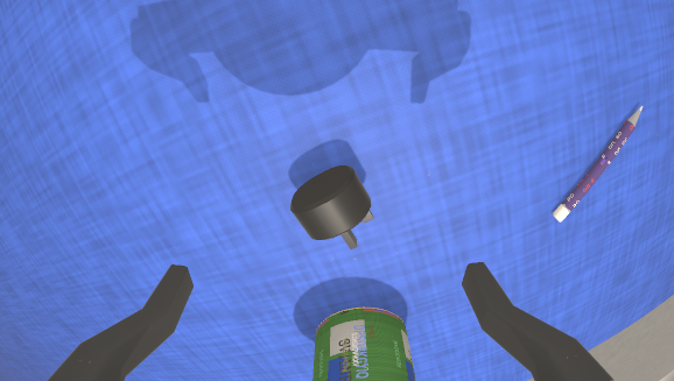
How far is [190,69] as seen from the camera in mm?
161

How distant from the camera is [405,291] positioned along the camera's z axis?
0.24 m

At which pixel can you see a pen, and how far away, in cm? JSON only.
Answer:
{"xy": [597, 168], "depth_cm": 18.3}

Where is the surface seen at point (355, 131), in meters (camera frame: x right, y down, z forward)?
(0.010, -0.032, 0.179)

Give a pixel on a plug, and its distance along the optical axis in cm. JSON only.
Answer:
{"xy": [332, 204], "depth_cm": 15.9}

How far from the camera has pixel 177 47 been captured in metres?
0.15

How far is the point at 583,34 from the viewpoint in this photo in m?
0.15

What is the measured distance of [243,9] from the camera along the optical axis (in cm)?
14.8

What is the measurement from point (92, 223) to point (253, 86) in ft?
0.57

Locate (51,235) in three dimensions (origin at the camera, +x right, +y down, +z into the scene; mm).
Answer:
(-255, 47, 219)

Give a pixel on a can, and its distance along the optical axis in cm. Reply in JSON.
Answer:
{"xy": [364, 379], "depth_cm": 18.1}

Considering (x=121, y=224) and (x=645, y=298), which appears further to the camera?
(x=645, y=298)

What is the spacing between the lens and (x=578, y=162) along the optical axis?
0.19 m

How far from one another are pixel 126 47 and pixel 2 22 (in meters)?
0.14

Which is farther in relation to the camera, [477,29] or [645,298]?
[645,298]

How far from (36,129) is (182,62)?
144mm

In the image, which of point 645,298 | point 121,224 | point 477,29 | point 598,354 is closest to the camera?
point 477,29

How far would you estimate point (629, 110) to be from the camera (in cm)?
17.0

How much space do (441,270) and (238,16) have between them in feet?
0.69

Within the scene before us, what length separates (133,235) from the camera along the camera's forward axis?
21.4cm
